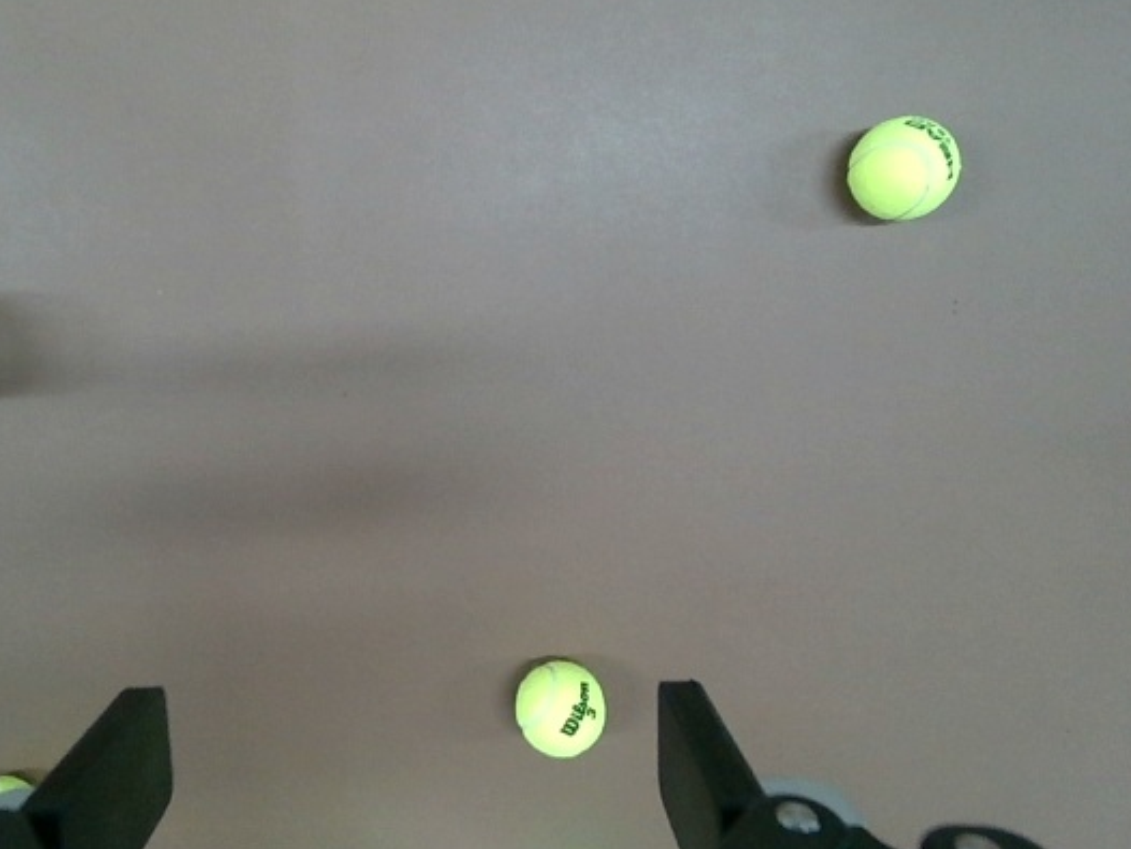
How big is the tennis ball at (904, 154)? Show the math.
Physical span ≈ 6.7 cm
Endpoints: (904, 117), (904, 220)
Apparent span = 220 - 117 = 103 px
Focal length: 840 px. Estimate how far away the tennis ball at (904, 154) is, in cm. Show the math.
Depth = focal length × physical span / apparent span = 840 × 6.7 / 103 = 54.6 cm
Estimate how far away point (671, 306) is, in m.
0.605
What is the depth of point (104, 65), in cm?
57.9
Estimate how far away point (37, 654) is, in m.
0.674
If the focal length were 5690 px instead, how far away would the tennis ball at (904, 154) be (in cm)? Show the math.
Depth = focal length × physical span / apparent span = 5690 × 6.7 / 103 = 370.1 cm
